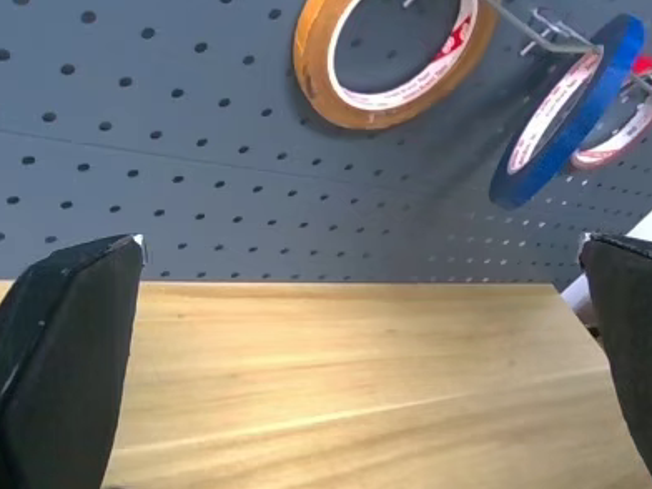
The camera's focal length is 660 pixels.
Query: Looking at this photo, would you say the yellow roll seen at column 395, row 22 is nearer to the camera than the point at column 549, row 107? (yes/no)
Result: Yes
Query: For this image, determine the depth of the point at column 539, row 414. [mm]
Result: Roughly 481 mm from the viewpoint.
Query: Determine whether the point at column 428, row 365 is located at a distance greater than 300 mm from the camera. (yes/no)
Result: Yes
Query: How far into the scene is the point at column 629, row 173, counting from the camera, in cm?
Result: The camera is 52 cm from the point at column 629, row 173.
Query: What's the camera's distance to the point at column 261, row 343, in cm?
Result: Somewhere near 38 cm.
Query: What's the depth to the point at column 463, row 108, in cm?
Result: Looks like 36 cm.
